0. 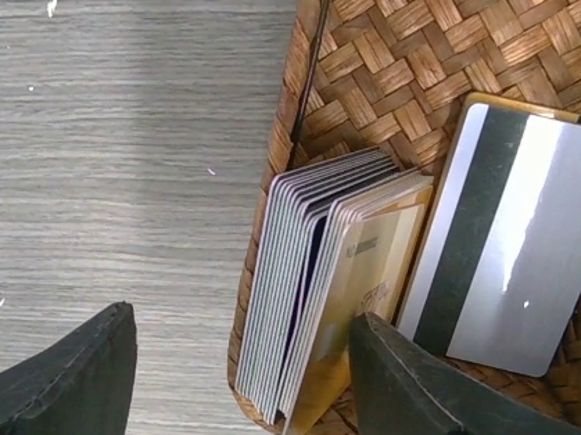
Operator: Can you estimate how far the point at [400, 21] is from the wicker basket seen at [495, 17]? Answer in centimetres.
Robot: 2.9 centimeters
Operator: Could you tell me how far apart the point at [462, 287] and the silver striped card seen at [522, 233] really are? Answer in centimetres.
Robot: 2.5 centimeters
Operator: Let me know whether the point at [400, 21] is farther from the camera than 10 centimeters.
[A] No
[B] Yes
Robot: B
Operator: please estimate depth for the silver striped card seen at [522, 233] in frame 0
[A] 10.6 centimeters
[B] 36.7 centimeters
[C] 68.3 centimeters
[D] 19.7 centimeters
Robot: D
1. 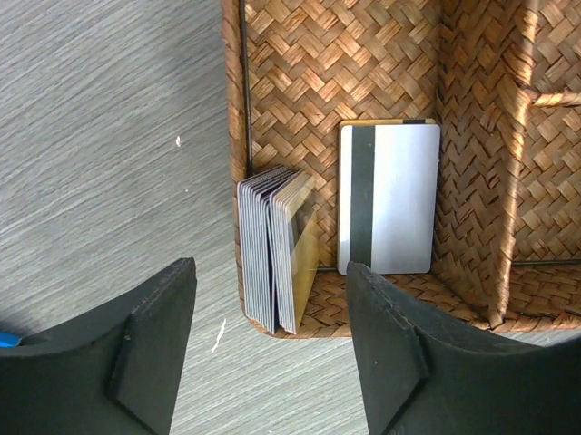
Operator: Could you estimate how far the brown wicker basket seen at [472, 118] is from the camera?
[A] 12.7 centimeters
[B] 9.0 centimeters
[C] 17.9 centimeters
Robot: C
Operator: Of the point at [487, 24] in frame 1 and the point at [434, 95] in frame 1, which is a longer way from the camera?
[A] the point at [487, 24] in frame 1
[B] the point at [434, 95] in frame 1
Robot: B
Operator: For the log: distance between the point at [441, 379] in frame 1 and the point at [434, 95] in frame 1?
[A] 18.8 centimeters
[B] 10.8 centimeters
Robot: A
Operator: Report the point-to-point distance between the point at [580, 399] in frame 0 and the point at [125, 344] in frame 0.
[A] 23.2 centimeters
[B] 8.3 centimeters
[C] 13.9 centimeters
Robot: C
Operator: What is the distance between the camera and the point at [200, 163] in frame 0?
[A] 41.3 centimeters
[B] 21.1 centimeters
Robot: B
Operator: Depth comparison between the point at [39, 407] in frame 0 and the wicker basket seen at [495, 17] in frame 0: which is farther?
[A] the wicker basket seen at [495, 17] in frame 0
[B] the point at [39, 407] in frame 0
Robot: A
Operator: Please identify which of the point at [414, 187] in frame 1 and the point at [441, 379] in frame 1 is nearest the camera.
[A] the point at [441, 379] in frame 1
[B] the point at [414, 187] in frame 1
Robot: A
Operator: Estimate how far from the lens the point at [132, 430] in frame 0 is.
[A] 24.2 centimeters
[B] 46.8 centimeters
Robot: A
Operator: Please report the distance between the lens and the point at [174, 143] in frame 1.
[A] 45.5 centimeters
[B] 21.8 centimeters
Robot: B
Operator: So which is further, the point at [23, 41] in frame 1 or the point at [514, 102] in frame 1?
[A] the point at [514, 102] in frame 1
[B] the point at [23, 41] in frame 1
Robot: B
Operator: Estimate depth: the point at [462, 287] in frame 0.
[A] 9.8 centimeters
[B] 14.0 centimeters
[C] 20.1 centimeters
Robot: C
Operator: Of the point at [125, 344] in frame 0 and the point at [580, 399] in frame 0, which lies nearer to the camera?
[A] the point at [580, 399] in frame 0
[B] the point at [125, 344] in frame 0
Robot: B
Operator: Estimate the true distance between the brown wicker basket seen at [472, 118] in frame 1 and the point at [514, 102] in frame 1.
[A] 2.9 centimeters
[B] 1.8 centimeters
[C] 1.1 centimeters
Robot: A
